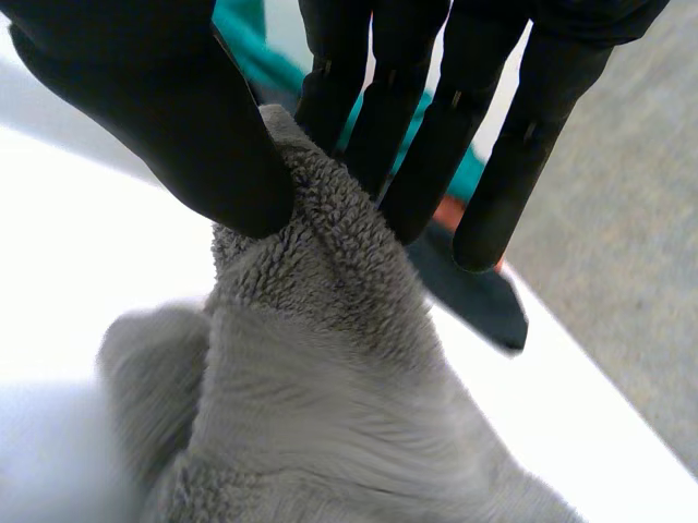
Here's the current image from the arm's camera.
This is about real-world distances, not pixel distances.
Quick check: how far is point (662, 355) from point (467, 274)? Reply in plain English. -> About 33.4 centimetres, straight-line.
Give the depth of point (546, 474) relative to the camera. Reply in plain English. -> 27.6 centimetres, roughly.
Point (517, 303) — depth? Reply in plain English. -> Around 40.9 centimetres.
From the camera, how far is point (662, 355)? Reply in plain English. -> The camera is 55.6 centimetres from point (662, 355).
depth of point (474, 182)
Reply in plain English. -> About 47.8 centimetres.
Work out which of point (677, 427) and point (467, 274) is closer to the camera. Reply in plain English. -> Point (467, 274) is in front.
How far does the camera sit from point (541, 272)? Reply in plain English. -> About 71.6 centimetres from the camera.
